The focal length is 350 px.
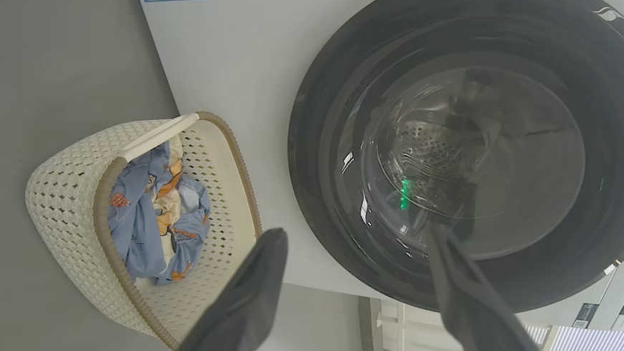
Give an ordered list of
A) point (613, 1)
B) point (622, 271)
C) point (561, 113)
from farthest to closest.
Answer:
point (622, 271) → point (561, 113) → point (613, 1)

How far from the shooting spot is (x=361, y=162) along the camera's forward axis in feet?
1.647

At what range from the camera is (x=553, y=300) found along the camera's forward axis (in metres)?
0.440

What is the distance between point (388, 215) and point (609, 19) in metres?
0.360

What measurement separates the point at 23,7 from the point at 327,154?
0.348 meters

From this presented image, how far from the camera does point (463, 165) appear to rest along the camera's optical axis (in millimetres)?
480

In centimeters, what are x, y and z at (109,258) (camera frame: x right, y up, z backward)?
(-18.7, -7.8, -36.0)

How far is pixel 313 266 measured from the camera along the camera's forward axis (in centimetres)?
64.3

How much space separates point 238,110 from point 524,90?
1.185 ft

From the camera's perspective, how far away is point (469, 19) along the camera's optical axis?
1.036ft

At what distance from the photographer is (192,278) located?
56.9cm

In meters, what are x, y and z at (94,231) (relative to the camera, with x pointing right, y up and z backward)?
(-0.199, -0.052, -0.358)

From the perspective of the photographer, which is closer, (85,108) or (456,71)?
(456,71)

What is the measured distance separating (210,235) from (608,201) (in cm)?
55.2

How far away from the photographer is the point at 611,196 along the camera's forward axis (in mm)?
357

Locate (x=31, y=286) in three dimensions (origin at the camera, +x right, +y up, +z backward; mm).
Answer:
(-300, -120, -420)

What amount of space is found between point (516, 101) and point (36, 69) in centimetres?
52.5

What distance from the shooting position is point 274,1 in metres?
0.406

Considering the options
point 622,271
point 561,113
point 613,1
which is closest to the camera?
point 613,1

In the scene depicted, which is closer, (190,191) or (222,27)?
(222,27)

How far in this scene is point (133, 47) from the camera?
20.04 inches

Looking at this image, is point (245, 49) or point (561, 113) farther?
point (245, 49)

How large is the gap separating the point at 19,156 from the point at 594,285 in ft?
2.374
